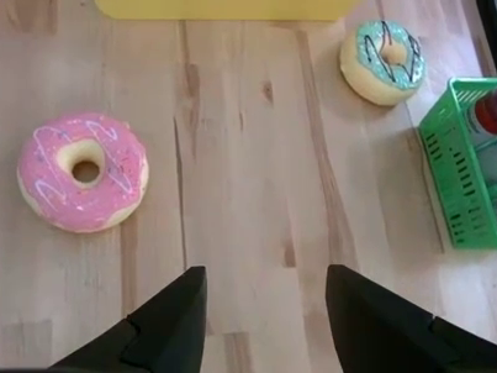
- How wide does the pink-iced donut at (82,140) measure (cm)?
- 8.0 cm
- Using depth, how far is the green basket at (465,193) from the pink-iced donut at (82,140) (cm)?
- 30.2 cm
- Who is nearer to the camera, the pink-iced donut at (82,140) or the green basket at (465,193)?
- The pink-iced donut
